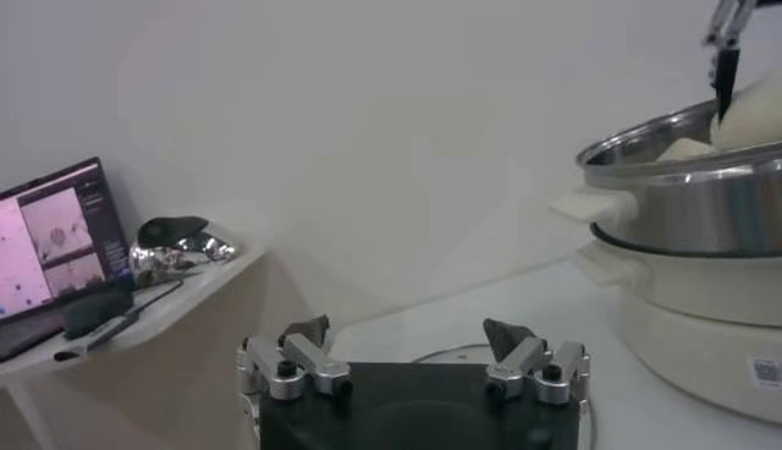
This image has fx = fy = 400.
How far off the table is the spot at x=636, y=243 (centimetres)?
Measured up from the table, the spot at x=636, y=243 is at 16.1 centimeters.

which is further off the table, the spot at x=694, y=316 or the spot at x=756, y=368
Of the spot at x=694, y=316 and the spot at x=756, y=368, the spot at x=694, y=316 is higher.

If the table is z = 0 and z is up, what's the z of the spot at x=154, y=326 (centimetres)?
Relative to the table, the height of the spot at x=154, y=326 is 20.4 centimeters.

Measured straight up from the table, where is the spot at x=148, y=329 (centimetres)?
Relative to the table, the height of the spot at x=148, y=329 is 20.4 centimeters.

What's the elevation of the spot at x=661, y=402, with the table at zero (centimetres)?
Relative to the table, the height of the spot at x=661, y=402 is 0.0 centimeters.

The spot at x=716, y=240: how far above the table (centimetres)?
Relative to the table, the height of the spot at x=716, y=240 is 17.0 centimeters.

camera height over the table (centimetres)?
The camera is 30.7 centimeters above the table.

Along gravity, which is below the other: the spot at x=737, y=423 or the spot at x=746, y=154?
The one that's lower is the spot at x=737, y=423.

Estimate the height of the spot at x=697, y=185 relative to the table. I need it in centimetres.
The spot at x=697, y=185 is 20.9 centimeters above the table.

